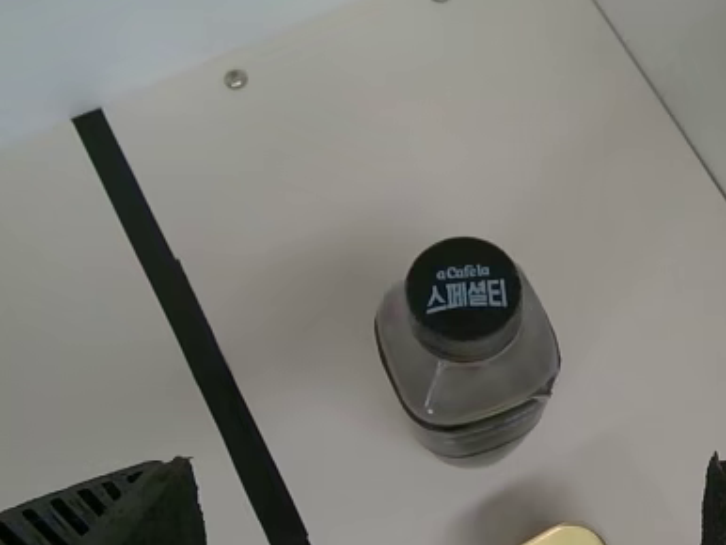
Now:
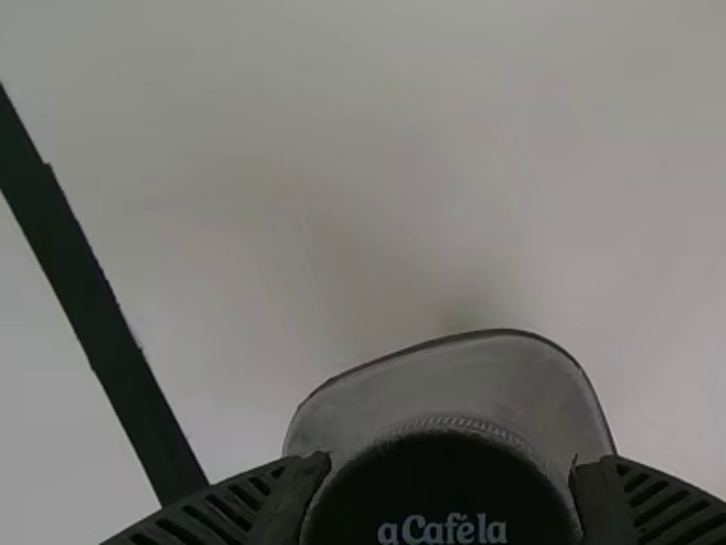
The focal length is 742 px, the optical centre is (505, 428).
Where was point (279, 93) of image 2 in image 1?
[322, 214]
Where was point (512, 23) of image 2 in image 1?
[461, 174]
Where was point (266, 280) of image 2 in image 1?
[311, 320]
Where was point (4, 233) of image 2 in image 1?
[144, 298]
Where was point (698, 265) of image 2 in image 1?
[581, 302]
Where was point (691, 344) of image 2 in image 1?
[581, 348]
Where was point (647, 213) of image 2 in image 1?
[548, 273]
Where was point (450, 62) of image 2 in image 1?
[425, 196]
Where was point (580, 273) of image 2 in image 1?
hidden
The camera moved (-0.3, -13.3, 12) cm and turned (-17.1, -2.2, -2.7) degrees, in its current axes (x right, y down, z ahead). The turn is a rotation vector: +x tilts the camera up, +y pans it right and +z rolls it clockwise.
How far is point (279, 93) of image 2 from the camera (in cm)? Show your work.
In image 1: (322, 214)
Lens distortion: small
Without the rotation = (322, 214) rotated by (17.1, 2.2, 2.7) degrees = (345, -63)
Disparity in y = -63 − 93 = -156 px
Pixels from centre = -63 − 428 = -491 px
Depth = (focal length × move down − pixels from centre × move ahead) / disparity = (742 × (-13.3) − (-491) × 12) / (-156) = (-9868.6 − (-5892)) / (-156) = -3976.6 / (-156) = 25.5 cm
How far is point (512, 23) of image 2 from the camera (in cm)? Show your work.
In image 1: (461, 174)
Lens distortion: small
Without the rotation = (461, 174) rotated by (17.1, 2.2, 2.7) degrees = (505, -112)
Disparity in y = -112 − 23 = -135 px
Pixels from centre = -112 − 428 = -540 px
Depth = (focal length × move down − pixels from centre × move ahead) / disparity = (742 × (-13.3) − (-540) × 12) / (-135) = (-9868.6 − (-6480)) / (-135) = -3388.6 / (-135) = 25.1 cm
